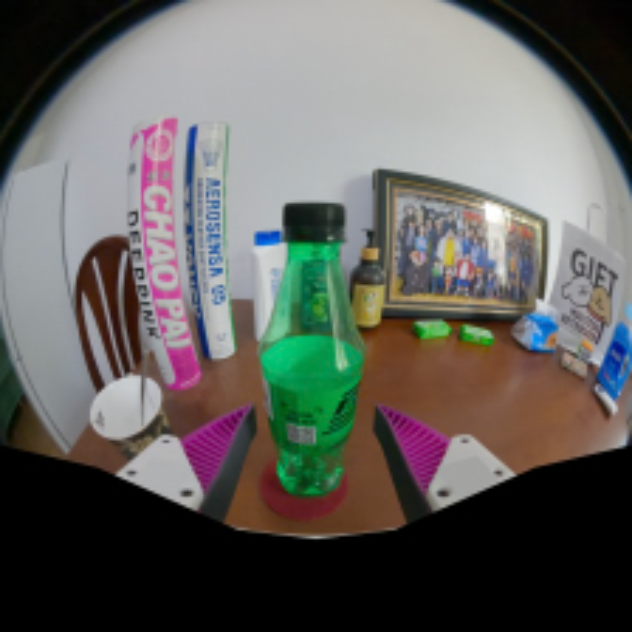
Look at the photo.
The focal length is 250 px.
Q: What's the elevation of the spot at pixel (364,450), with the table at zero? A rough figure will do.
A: Its height is 0 mm.
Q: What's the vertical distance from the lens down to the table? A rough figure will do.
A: The camera is at 249 mm.
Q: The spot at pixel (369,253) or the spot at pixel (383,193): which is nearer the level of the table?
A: It's the spot at pixel (369,253).
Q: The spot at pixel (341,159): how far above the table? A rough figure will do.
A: Its height is 380 mm.
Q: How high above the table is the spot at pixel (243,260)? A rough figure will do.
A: Its height is 113 mm.
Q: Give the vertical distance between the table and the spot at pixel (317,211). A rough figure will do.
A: Its height is 247 mm.
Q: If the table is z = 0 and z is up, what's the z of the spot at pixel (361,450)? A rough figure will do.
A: Its height is 0 mm.
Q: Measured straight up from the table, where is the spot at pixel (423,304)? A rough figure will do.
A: Its height is 38 mm.
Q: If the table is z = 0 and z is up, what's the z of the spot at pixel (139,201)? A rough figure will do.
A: It's 278 mm up.
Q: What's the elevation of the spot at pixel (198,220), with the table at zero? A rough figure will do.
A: Its height is 239 mm.
